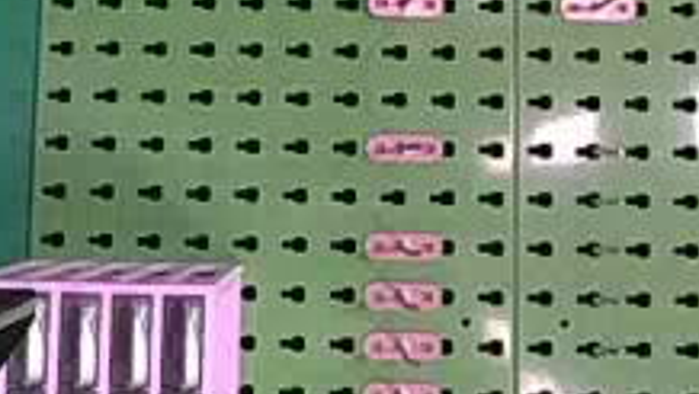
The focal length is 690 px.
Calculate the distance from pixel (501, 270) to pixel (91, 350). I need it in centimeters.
39cm.
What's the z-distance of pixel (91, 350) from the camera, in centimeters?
55cm.
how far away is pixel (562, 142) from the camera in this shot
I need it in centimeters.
71cm.
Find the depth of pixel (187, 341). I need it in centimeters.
55cm.
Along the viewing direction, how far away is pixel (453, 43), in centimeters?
70cm.
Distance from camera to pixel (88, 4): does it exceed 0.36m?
Yes.
